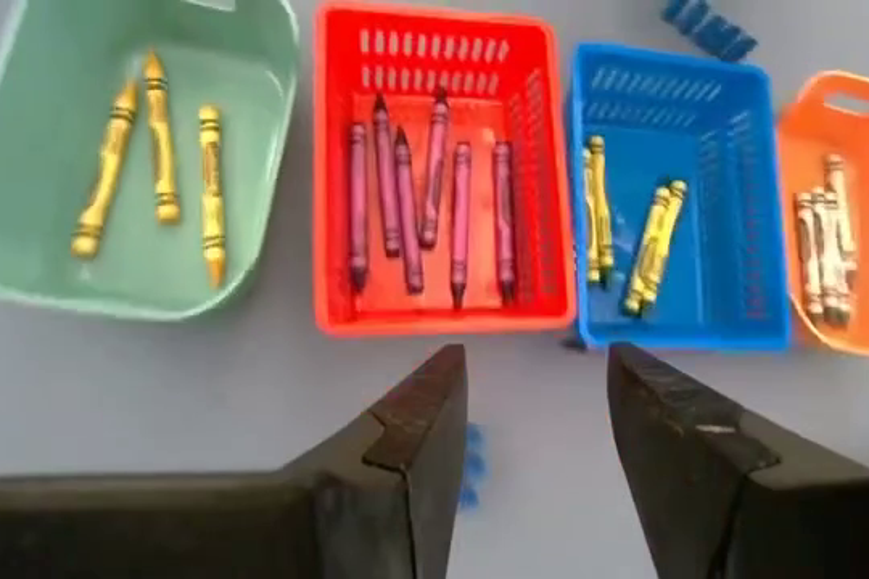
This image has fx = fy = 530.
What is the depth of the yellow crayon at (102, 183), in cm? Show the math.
Actual span ≈ 8.9 cm
Edges: (81, 256), (133, 82)
Apparent span = sqrt((133 - 81)^2 + (256 - 82)^2) = 182 px
Depth = focal length * actual span / apparent span = 530 * 8.9 / 182 = 25.9 cm
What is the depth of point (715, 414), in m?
0.073
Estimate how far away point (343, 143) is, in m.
0.263
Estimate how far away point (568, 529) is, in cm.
27.6
